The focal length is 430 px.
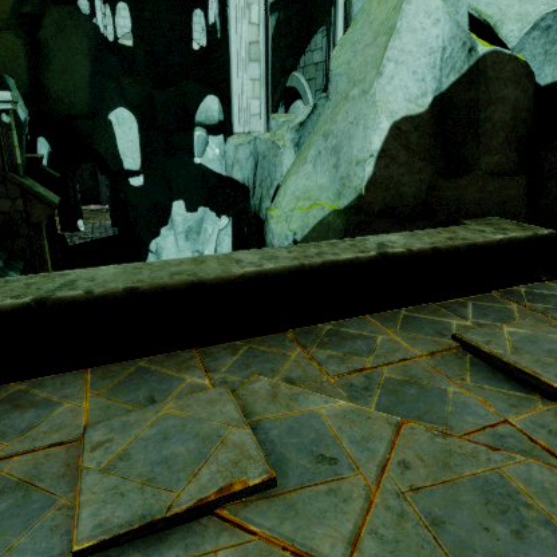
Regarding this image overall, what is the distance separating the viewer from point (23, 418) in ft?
10.4

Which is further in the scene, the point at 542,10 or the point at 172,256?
the point at 172,256

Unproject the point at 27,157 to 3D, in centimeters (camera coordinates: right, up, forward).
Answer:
(-761, 372, 1277)

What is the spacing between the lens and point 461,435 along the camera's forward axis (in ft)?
9.85

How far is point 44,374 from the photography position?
3.73 m

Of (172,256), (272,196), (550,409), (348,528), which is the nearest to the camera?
(348,528)

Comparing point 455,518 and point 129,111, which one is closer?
point 455,518

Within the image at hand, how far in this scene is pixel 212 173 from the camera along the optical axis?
2261 cm

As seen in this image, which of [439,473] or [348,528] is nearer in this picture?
[348,528]

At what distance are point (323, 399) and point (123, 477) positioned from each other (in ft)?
4.73

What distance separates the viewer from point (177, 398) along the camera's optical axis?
338 cm

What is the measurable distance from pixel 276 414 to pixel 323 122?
17.5 ft

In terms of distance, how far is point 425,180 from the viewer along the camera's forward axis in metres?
6.13

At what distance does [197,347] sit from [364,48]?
16.7ft

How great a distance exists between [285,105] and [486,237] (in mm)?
12069

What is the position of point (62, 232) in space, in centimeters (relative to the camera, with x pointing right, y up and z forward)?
(-1391, 308, 2747)

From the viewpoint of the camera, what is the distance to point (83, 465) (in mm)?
2682

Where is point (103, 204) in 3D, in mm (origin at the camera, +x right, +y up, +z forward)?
(-14252, 6196, 34658)

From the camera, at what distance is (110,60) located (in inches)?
818

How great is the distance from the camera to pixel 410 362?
3884mm

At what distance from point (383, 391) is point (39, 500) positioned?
7.92 ft

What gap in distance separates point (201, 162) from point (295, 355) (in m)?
19.5

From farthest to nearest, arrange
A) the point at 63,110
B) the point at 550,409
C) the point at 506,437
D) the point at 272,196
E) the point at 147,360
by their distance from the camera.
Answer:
the point at 63,110 → the point at 272,196 → the point at 147,360 → the point at 550,409 → the point at 506,437
